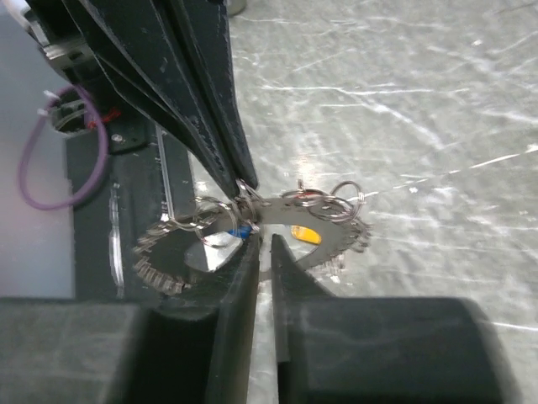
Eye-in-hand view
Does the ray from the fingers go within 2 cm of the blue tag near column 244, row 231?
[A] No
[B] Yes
B
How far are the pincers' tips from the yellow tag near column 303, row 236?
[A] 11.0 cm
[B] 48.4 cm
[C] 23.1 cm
C
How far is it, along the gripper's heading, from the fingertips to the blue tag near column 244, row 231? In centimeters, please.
0.7 cm
